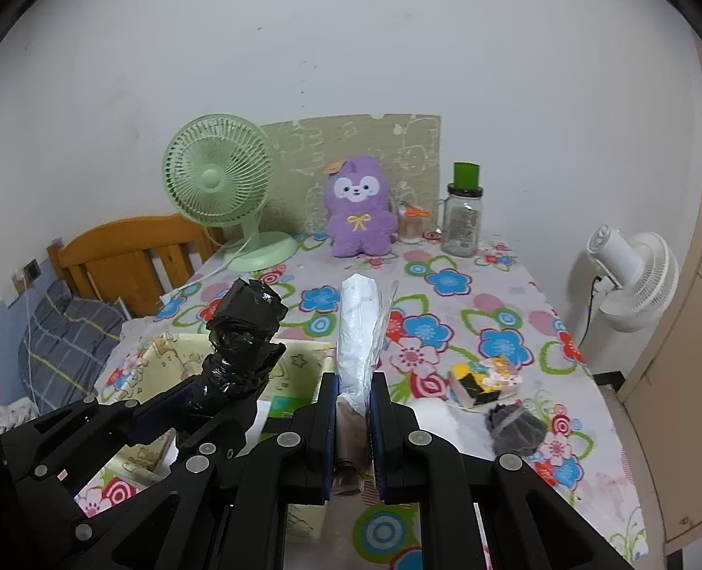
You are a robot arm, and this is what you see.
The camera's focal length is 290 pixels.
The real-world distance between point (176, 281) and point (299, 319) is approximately 591 mm.
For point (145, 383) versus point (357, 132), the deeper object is point (357, 132).
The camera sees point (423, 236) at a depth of 658 mm.
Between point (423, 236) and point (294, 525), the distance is 623 mm.
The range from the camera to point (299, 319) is 431 mm.
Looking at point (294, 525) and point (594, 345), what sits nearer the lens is point (294, 525).
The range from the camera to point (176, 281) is 794 mm.
